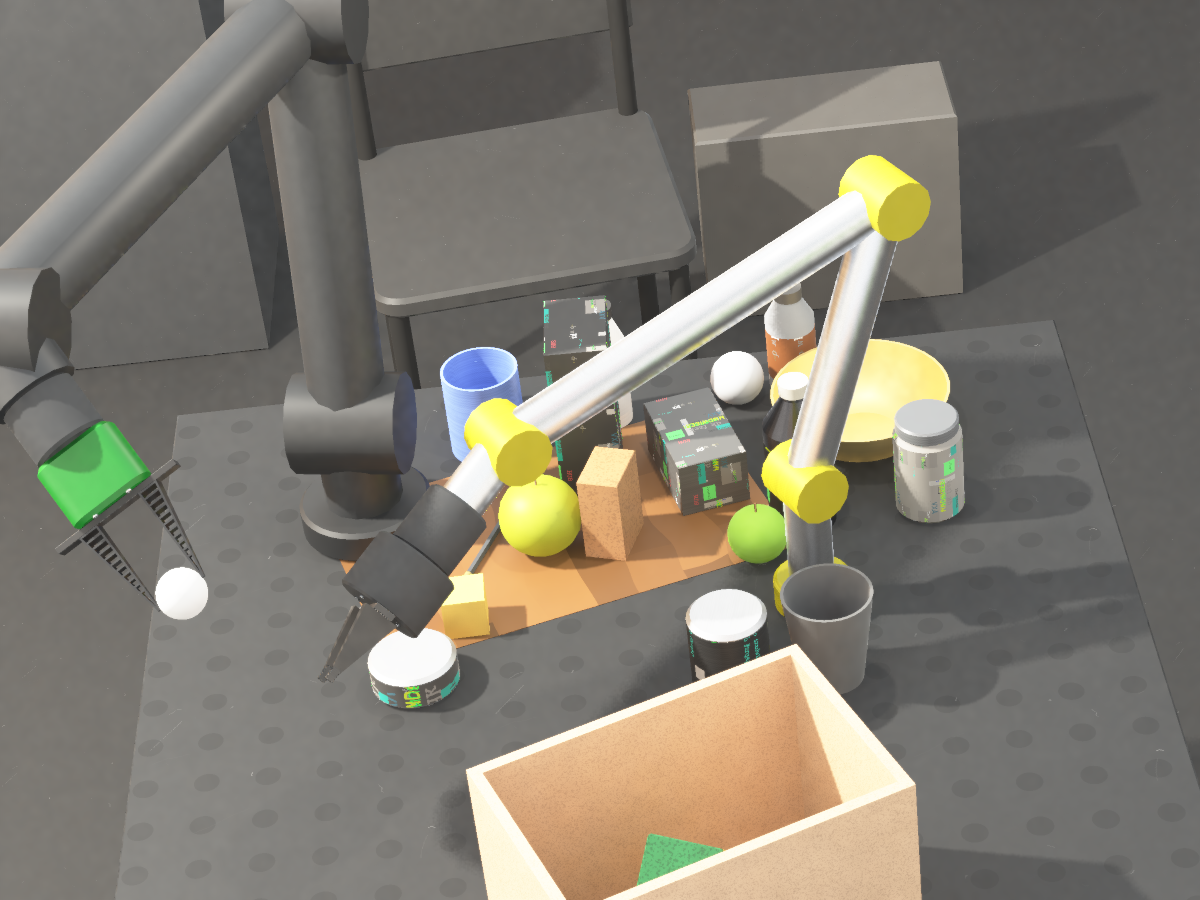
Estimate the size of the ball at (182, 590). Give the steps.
True span ≈ 4.2 cm
Endpoints: (182, 568), (182, 619)
Span in the image = 619 - 568 = 51 px
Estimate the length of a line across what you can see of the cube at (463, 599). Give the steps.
True span ≈ 5.8 cm
Endpoints: (460, 576), (468, 636)
Span in the image = sqrt((468 - 460)^2 + (636 - 576)^2) = 61 px
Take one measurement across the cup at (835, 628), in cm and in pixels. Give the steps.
True span ≈ 7.5 cm
Endpoints: (787, 623), (868, 632)
Span in the image = sqrt((868 - 787)^2 + (632 - 623)^2) = 81 px
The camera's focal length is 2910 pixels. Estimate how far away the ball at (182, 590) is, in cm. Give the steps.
Depth = focal length * true span / span in the image = 2910 * 4.2 / 51 = 239.6 cm
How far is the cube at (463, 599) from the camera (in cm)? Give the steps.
Depth = focal length * true span / span in the image = 2910 * 5.8 / 61 = 276.7 cm
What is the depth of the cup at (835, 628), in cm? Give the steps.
Depth = focal length * true span / span in the image = 2910 * 7.5 / 81 = 269.4 cm
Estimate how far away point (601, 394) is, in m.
2.581
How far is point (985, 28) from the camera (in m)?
5.231
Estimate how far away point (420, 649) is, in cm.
275.9
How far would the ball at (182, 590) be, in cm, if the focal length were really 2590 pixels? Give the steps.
Depth = focal length * true span / span in the image = 2590 * 4.2 / 51 = 213.3 cm
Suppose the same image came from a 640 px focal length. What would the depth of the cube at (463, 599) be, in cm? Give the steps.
Depth = focal length * true span / span in the image = 640 * 5.8 / 61 = 60.9 cm
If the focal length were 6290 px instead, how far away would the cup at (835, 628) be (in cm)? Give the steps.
Depth = focal length * true span / span in the image = 6290 * 7.5 / 81 = 582.4 cm
